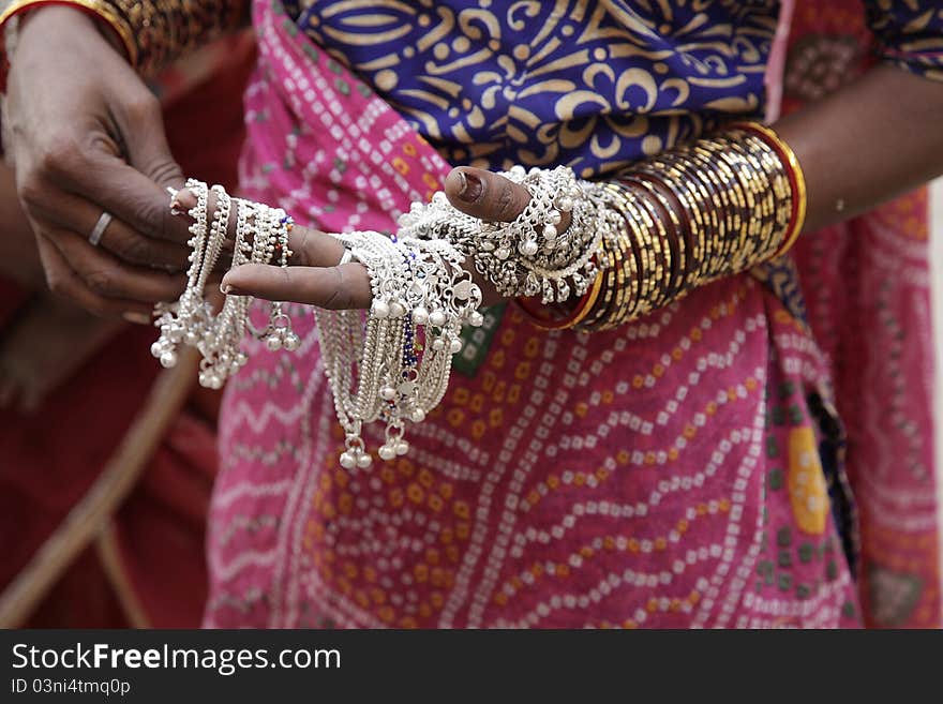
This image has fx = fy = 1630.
The distance from the camera to the yellow bangle located at (793, 181) is 918 mm.
Comparing how far the point at (318, 42) and the point at (916, 302) are from the camera, the nearer is the point at (318, 42).
As the crow flies, the point at (717, 532) to the point at (417, 446) is 188 mm.
A straight line from the point at (916, 302) to the yellow bangle located at (793, 181) would be 257 mm long.
The image puts the point at (717, 532) at a depth of 973 mm.
